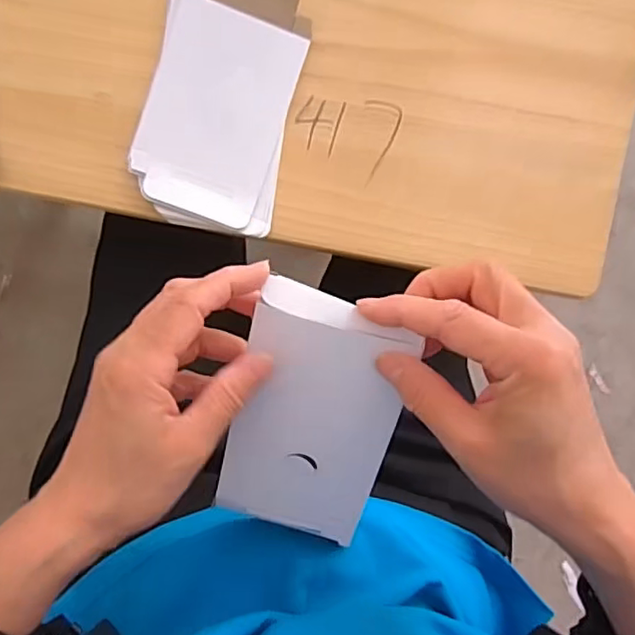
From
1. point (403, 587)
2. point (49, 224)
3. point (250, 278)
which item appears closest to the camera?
point (250, 278)

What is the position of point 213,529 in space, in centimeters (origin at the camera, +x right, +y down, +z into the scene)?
(-6.6, 13.5, 36.9)

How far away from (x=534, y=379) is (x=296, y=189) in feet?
0.961

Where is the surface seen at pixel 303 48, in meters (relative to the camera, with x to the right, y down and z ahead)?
(-0.011, -0.200, 0.481)

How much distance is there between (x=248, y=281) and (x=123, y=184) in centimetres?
23.2

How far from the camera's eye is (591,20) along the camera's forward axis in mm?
513

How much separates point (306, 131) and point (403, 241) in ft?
0.378

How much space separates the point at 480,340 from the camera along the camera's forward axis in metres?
0.258

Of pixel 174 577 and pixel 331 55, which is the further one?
pixel 331 55

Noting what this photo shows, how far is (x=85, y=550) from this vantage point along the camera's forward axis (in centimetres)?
25.3

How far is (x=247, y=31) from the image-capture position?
0.474m

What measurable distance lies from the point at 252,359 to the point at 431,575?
0.187 m

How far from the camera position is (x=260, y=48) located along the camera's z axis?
47.6cm

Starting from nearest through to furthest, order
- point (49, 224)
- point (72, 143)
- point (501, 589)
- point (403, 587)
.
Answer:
point (403, 587)
point (501, 589)
point (72, 143)
point (49, 224)

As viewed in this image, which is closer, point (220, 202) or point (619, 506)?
point (619, 506)

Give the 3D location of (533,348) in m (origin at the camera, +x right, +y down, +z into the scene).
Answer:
(0.088, 0.014, 0.249)

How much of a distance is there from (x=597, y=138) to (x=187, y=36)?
1.076 feet

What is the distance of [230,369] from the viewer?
28.2 centimetres

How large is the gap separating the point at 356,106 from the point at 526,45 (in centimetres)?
14.7

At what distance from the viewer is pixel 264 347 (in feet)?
0.998

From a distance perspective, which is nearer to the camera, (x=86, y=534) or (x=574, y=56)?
(x=86, y=534)

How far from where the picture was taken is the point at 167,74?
0.468 meters

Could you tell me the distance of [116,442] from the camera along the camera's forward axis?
256 mm
